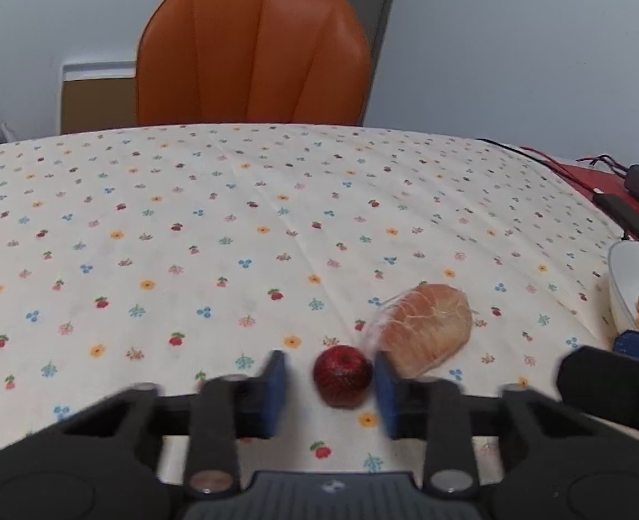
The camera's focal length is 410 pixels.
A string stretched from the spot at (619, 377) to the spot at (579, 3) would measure 1136mm.
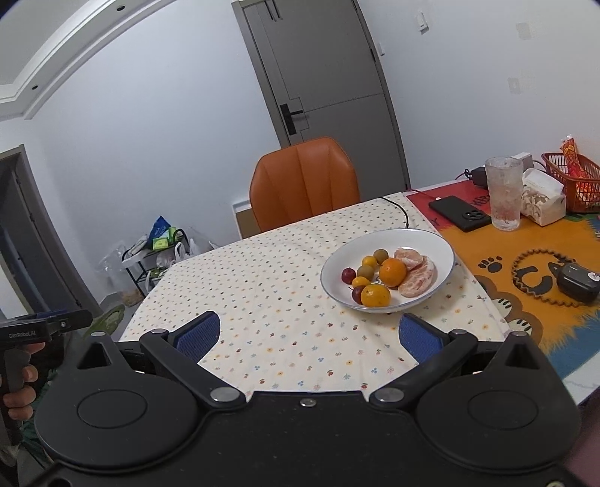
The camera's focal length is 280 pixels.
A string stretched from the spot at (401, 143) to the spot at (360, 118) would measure 359mm.
